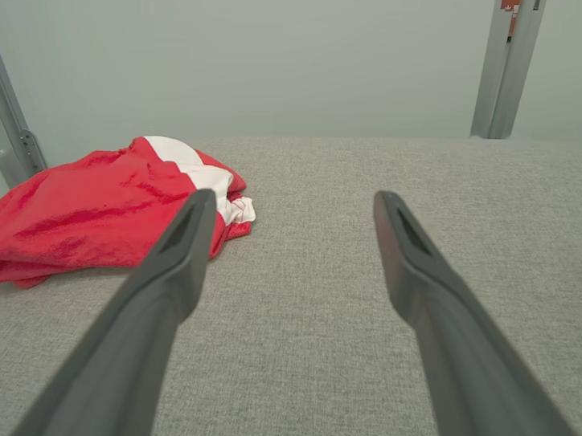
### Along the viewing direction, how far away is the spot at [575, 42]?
62.4 cm

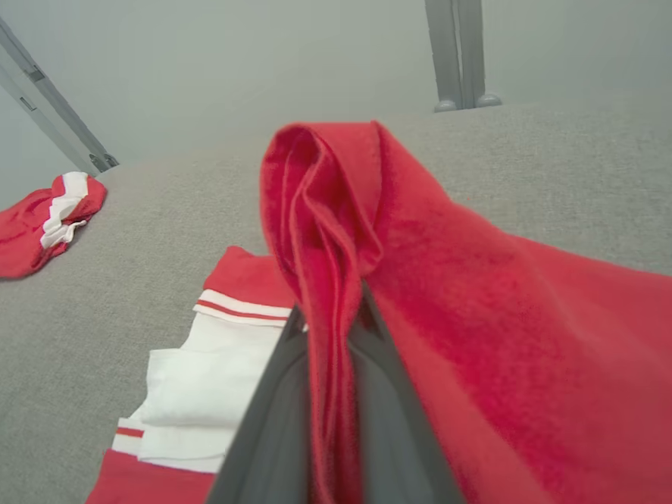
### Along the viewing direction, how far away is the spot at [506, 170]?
26.9 cm

